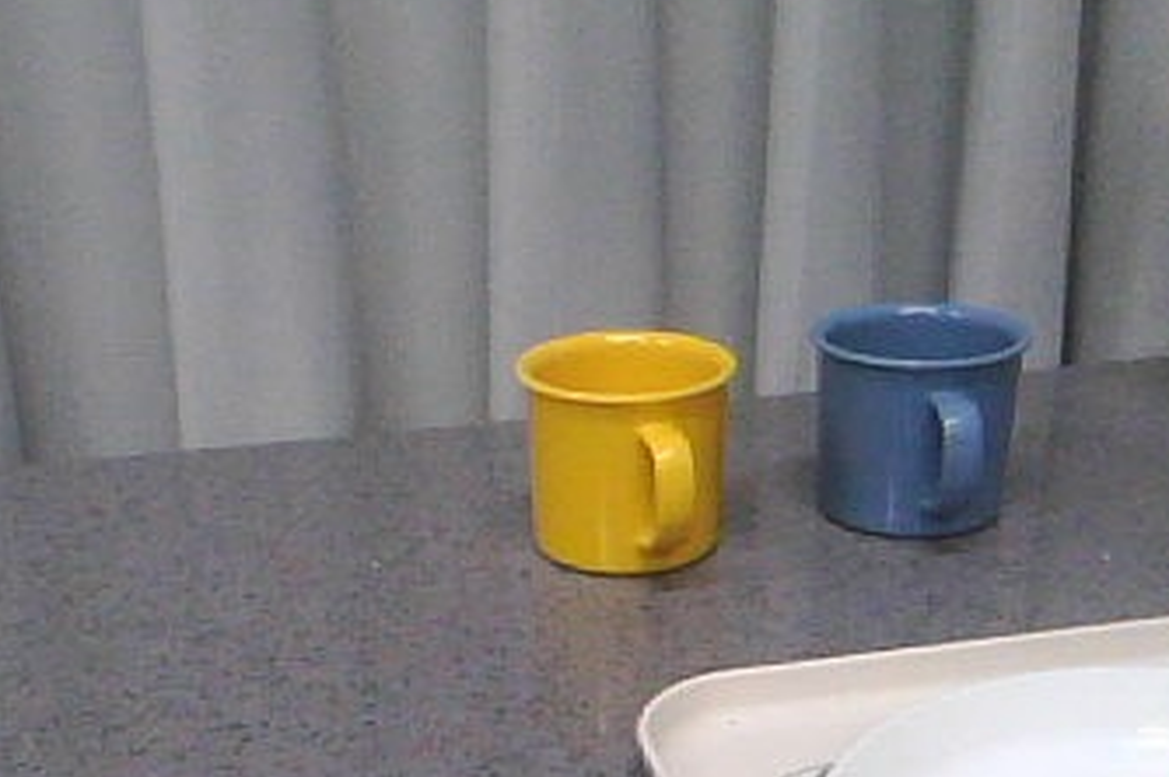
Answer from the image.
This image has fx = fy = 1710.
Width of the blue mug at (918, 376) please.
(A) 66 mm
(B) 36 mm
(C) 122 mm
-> (A)
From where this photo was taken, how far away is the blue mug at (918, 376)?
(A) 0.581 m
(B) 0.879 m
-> (A)
